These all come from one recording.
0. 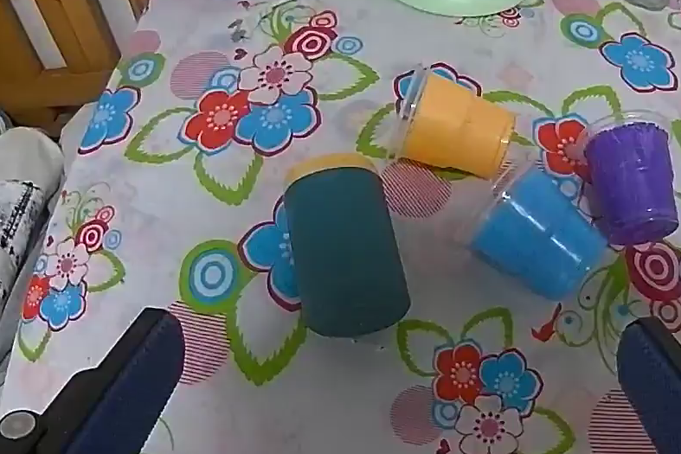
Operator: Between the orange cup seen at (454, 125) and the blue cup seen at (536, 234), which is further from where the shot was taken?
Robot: The orange cup.
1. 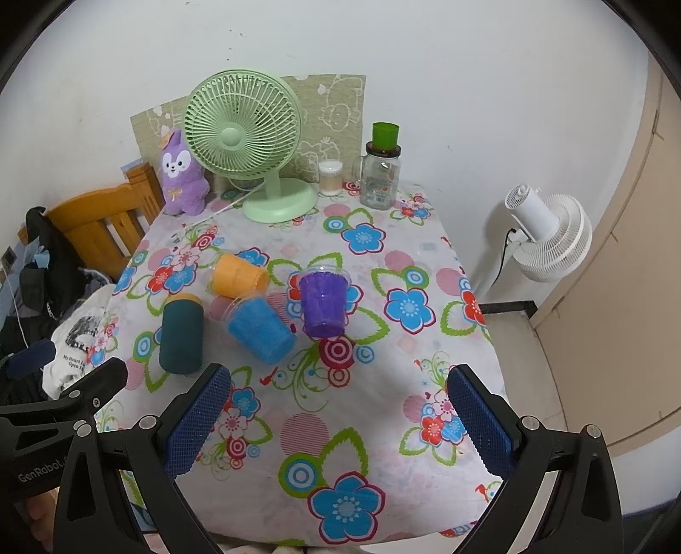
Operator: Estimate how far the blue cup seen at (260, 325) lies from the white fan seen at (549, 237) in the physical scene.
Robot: 732 mm.
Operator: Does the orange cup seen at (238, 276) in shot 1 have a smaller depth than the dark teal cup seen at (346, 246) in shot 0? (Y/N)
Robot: N.
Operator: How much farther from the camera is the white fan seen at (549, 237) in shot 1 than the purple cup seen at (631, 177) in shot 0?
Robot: 192 mm.
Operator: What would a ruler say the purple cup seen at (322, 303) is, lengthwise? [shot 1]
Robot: 90 mm.
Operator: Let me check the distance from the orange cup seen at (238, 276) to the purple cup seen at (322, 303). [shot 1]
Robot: 134 mm.
